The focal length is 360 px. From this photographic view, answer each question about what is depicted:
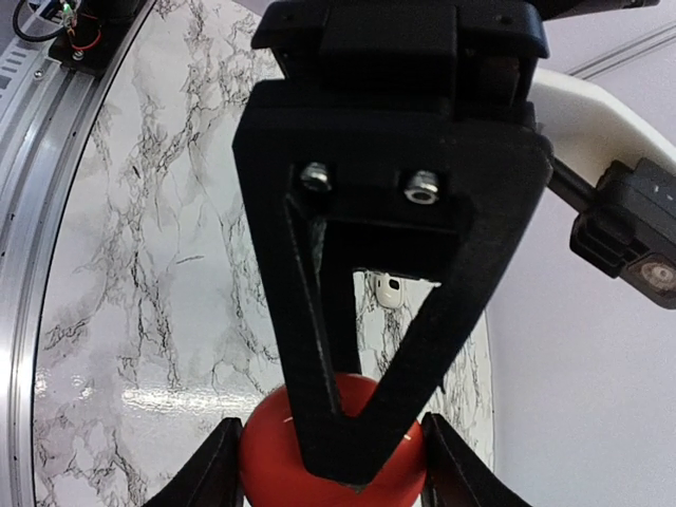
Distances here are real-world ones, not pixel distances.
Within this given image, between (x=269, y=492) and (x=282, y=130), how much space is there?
83 mm

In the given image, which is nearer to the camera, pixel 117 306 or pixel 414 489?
pixel 414 489

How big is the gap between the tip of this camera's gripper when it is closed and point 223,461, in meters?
0.033

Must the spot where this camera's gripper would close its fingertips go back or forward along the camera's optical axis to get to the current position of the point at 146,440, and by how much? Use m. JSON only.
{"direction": "forward", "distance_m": 0.145}

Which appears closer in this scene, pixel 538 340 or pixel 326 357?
pixel 326 357

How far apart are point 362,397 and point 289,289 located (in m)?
0.033

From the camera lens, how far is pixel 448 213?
0.072 metres

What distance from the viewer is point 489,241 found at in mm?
64

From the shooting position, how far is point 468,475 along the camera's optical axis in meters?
0.061

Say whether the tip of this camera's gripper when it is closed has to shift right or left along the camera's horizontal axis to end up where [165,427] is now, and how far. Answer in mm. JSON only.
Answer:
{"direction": "left", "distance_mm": 135}

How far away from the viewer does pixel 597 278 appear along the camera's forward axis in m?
0.548

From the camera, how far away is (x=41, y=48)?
0.810ft

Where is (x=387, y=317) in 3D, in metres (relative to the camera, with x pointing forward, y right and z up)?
(0.474, 0.077, -0.088)

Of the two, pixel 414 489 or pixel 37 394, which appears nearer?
pixel 414 489

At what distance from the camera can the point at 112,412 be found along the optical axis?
229 millimetres

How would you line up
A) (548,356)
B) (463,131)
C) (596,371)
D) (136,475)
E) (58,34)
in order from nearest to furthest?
(463,131) < (136,475) < (58,34) < (596,371) < (548,356)

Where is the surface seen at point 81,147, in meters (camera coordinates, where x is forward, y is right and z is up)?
(0.266, -0.222, 0.093)

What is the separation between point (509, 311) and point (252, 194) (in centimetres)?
72.0

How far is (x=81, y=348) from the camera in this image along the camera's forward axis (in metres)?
0.228

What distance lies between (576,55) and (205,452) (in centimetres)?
89.9

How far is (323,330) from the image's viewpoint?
77mm

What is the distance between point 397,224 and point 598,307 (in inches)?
26.25

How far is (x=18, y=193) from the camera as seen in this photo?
0.717ft

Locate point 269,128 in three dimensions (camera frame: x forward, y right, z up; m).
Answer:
(0.070, -0.012, 0.025)

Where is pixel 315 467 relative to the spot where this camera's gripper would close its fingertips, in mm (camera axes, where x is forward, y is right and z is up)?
(-20, -4, 2)

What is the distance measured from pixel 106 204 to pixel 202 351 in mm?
153

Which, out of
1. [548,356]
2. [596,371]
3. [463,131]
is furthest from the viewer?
[548,356]
